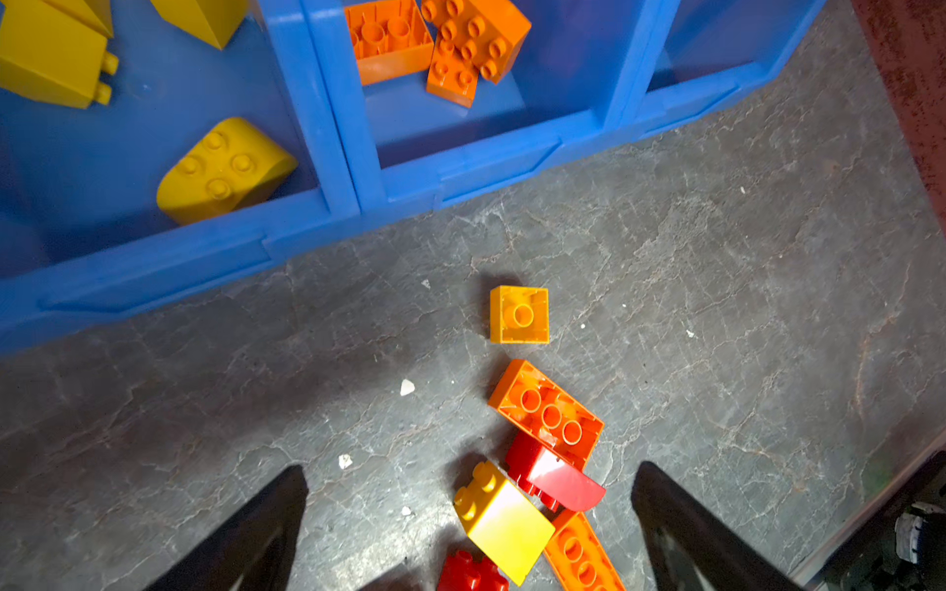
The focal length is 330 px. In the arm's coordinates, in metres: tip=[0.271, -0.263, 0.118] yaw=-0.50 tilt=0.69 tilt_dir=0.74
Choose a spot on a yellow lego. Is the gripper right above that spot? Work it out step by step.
Yellow lego: at (504, 522)
Where the gripper would land: (418, 420)
Offset right in the image ≈ 0.040 m
Offset up in the image ≈ -0.044 m
Image right, in the arm's axes = (cos(yaw), sin(yaw)) = (cos(-0.50), sin(-0.50)) = (0.878, -0.479)
Image up, in the arm's axes = (-sin(yaw), cos(yaw)) = (0.479, 0.878)
Move = offset right × image right + offset up × image up = 0.040 × (0.878, -0.479) + (-0.044) × (0.479, 0.878) = (0.014, -0.058) m
Target = tip + move = (0.271, -0.263) + (0.014, -0.058) = (0.285, -0.321) m
Length of the move = √(0.014² + (-0.058)²) = 0.060 m
Lined up (within 0.02 m)? 0.060 ≥ 0.02, so no
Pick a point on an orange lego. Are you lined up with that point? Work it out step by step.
Orange lego: at (547, 414)
Where the gripper would land: (418, 420)
Offset right in the image ≈ 0.076 m
Offset up in the image ≈ 0.002 m
Image right, in the arm's axes = (cos(yaw), sin(yaw)) = (cos(-0.50), sin(-0.50)) = (0.878, -0.479)
Image up, in the arm's axes = (-sin(yaw), cos(yaw)) = (0.479, 0.878)
Move = offset right × image right + offset up × image up = 0.076 × (0.878, -0.479) + 0.002 × (0.479, 0.878) = (0.068, -0.035) m
Target = tip + move = (0.271, -0.263) + (0.068, -0.035) = (0.339, -0.298) m
Length of the move = √(0.068² + (-0.035)²) = 0.076 m
Lined up (within 0.02 m)? 0.076 ≥ 0.02, so no
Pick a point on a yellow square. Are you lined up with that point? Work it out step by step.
Yellow square: at (519, 314)
Where the gripper would land: (418, 420)
Offset right in the image ≈ 0.058 m
Offset up in the image ≈ 0.058 m
Image right, in the arm's axes = (cos(yaw), sin(yaw)) = (cos(-0.50), sin(-0.50)) = (0.878, -0.479)
Image up, in the arm's axes = (-sin(yaw), cos(yaw)) = (0.479, 0.878)
Move = offset right × image right + offset up × image up = 0.058 × (0.878, -0.479) + 0.058 × (0.479, 0.878) = (0.079, 0.023) m
Target = tip + move = (0.271, -0.263) + (0.079, 0.023) = (0.350, -0.240) m
Length of the move = √(0.079² + 0.023²) = 0.082 m
Lined up (within 0.02 m)? 0.082 ≥ 0.02, so no
